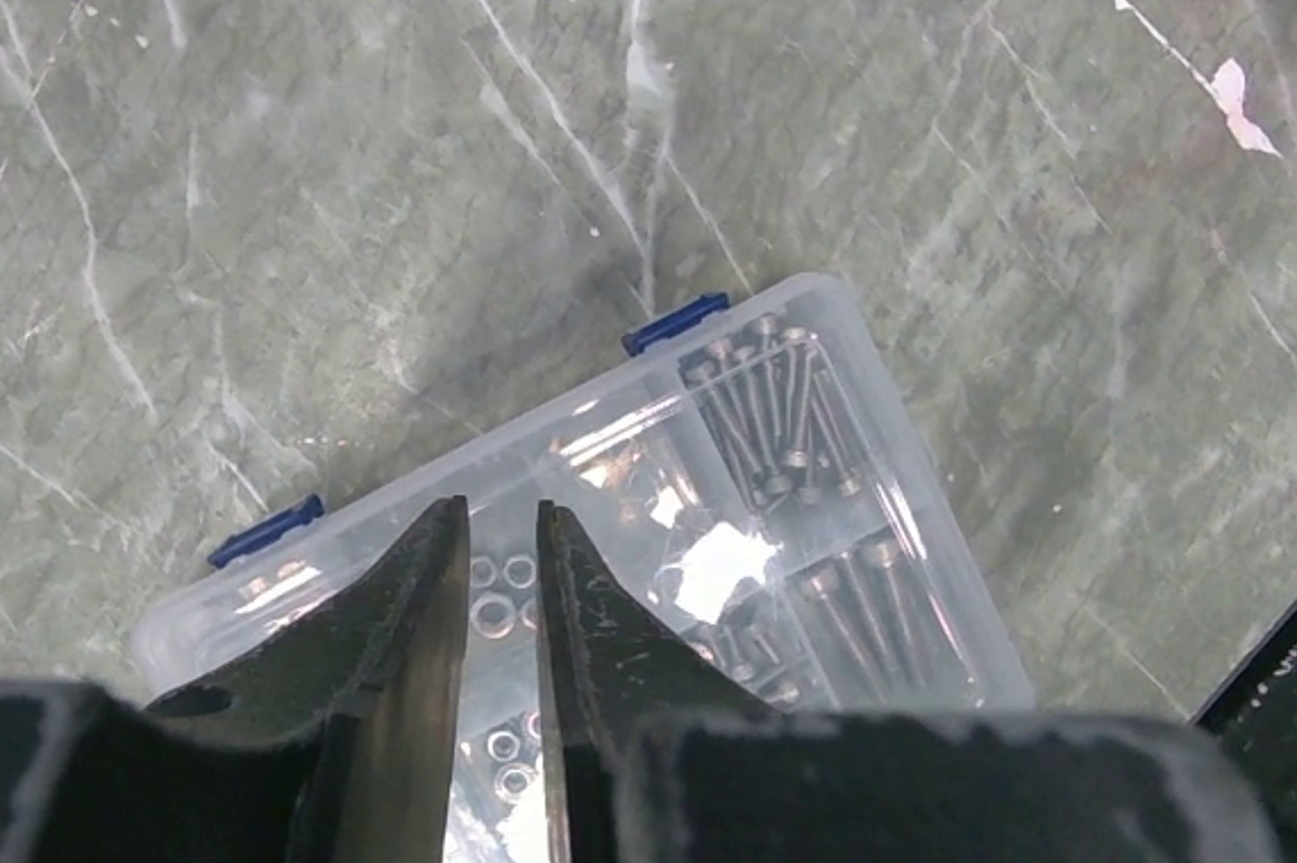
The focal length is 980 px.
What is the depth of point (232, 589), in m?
0.242
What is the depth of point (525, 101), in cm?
28.0
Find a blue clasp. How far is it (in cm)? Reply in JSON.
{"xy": [307, 512], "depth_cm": 24.9}
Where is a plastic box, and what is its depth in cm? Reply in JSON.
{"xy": [734, 466], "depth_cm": 27.7}
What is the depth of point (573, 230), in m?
0.284
